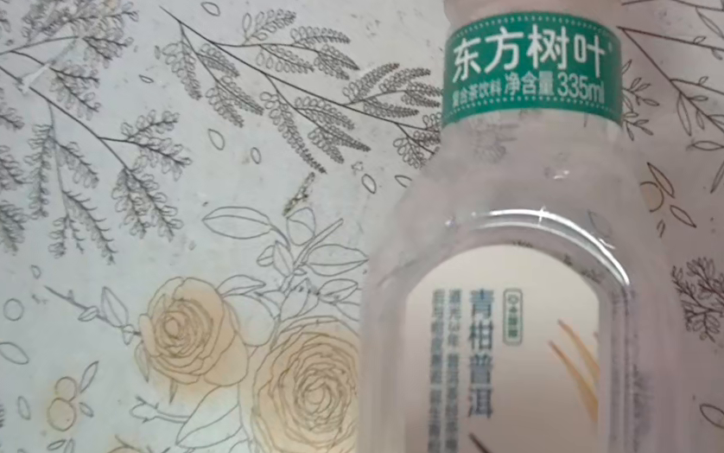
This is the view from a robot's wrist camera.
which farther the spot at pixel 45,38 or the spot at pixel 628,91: The spot at pixel 45,38
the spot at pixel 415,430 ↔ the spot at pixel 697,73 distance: 0.11 m
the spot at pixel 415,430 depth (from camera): 0.10 m
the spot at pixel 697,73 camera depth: 0.13 m
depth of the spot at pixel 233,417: 0.18 m
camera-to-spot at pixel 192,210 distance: 0.19 m
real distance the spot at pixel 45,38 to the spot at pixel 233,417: 0.12 m
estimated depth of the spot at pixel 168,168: 0.19 m
